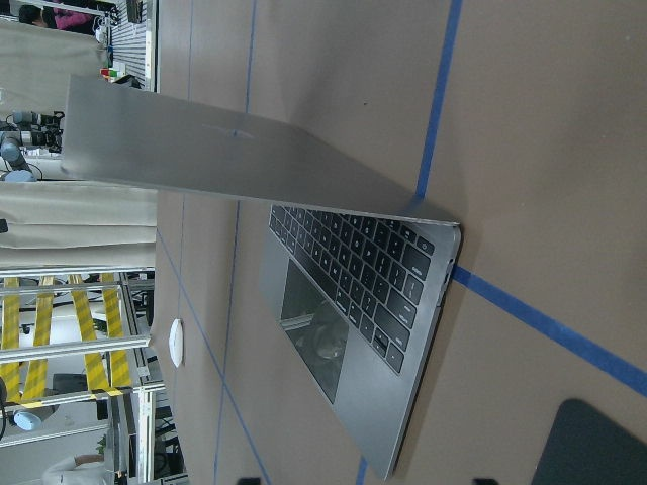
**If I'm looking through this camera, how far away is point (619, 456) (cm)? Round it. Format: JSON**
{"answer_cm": 20}

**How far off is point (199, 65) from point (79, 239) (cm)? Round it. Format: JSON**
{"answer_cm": 130}

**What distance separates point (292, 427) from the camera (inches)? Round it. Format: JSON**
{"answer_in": 21}

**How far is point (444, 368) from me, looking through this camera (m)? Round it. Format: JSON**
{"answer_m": 0.30}

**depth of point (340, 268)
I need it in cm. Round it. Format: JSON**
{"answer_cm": 41}

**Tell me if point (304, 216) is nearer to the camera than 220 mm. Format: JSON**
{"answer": false}

